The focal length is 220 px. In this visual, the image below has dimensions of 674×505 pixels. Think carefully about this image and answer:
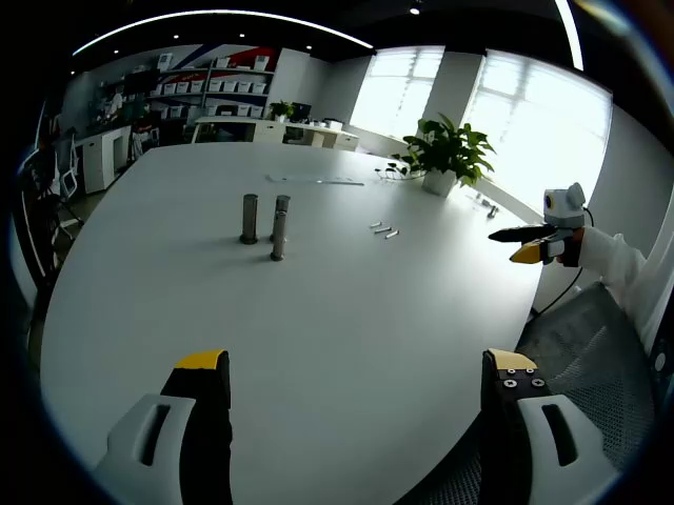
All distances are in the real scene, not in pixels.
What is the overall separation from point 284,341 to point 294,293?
0.066 meters

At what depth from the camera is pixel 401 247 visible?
1.304 feet

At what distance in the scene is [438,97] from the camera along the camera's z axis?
7.013 ft

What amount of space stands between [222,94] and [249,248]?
5118 millimetres

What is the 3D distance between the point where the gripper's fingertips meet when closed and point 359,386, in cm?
7.5

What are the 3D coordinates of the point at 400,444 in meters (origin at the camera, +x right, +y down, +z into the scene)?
(0.039, 0.150, 0.127)

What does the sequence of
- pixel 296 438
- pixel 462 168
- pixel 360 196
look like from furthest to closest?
1. pixel 462 168
2. pixel 360 196
3. pixel 296 438

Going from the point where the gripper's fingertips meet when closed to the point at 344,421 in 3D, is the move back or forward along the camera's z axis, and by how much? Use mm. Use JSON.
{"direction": "forward", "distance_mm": 23}

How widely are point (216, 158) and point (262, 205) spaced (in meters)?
0.466

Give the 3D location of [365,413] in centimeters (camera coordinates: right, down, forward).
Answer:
(1.2, 12.7, 14.7)

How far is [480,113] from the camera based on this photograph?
1.865 meters

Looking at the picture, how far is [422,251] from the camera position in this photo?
0.408 metres

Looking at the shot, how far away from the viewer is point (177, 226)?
27.6 centimetres

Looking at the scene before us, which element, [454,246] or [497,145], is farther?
[497,145]

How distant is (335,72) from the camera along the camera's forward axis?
11.530ft

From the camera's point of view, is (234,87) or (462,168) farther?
(234,87)

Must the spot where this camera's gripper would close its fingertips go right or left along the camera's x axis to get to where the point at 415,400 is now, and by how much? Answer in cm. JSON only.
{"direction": "right", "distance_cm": 5.5}

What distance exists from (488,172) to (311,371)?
264.5 cm

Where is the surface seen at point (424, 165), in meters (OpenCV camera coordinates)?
(0.301, -0.371, 0.821)

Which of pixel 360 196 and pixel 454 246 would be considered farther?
pixel 360 196

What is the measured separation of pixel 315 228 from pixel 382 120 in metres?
3.434

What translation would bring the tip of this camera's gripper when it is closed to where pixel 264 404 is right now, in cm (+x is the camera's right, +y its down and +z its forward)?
(-6.9, 5.4, 1.8)

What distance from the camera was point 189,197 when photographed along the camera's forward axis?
1.185 ft

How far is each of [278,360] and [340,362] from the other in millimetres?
56

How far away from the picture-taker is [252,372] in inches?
5.99

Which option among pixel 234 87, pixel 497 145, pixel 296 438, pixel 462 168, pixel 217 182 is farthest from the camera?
pixel 234 87

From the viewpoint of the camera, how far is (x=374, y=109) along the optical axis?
308.2 cm
